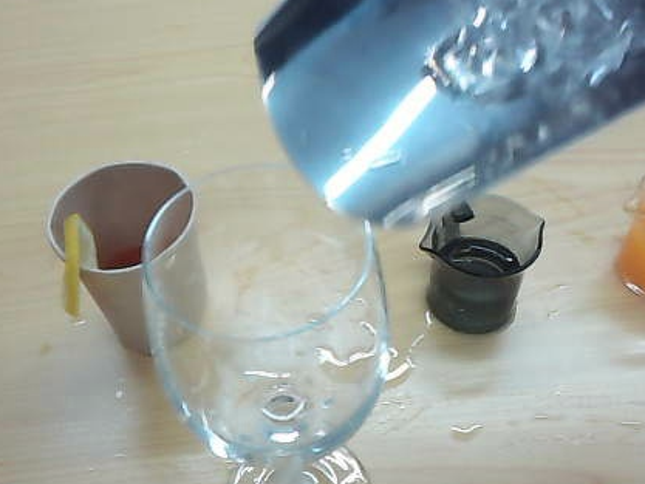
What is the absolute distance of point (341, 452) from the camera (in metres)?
0.360

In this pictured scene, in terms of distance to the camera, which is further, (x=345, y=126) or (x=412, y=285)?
(x=412, y=285)

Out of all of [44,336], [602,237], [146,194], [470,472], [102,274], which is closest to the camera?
[102,274]

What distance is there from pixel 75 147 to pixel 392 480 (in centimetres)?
33.8

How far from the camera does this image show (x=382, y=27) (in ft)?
0.629

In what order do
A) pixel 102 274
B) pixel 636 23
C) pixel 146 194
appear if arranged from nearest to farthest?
pixel 636 23 < pixel 102 274 < pixel 146 194

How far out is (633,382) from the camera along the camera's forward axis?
384 mm

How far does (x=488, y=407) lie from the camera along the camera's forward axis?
376 millimetres

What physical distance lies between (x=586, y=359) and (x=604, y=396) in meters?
0.023

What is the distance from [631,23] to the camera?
175 mm

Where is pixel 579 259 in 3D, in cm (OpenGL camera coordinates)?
(15.9, -1.1, -44.0)

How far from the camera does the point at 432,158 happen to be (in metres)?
0.186

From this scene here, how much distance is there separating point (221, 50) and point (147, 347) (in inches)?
11.87

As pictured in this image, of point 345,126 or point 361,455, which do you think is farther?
point 361,455

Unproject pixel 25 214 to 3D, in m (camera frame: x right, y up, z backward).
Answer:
(-0.204, 0.019, -0.479)

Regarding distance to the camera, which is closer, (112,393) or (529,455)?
(529,455)

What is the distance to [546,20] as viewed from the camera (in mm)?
180

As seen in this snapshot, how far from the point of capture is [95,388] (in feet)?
1.275

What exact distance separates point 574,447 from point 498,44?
0.250 m

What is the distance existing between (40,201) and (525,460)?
35.4cm

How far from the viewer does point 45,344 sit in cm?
40.9

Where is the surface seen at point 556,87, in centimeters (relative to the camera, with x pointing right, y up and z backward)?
(5.8, 3.9, -17.9)

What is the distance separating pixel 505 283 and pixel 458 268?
0.026 metres
